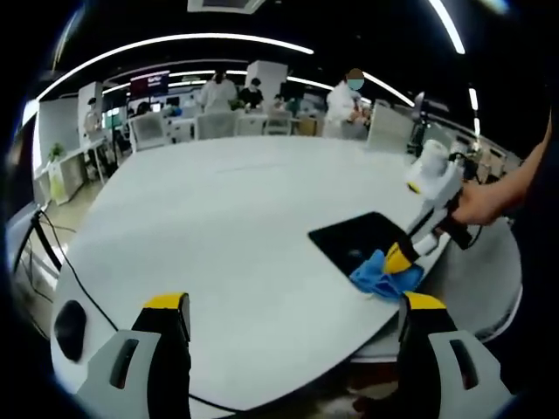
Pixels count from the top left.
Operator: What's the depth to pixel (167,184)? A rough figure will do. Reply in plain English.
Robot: 472 mm.
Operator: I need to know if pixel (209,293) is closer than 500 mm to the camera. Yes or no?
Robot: yes
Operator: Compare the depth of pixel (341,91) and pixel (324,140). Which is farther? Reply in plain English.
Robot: pixel (341,91)
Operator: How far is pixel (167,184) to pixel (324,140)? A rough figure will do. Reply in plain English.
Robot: Approximately 1130 mm.
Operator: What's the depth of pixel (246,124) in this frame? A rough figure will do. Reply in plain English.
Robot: Maybe 2794 mm.
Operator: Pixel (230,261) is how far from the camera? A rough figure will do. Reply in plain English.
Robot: Close to 271 mm.
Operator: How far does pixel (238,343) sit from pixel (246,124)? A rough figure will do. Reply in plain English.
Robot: 3152 mm or so.
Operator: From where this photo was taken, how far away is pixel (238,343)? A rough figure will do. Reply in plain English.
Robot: Approximately 166 mm.
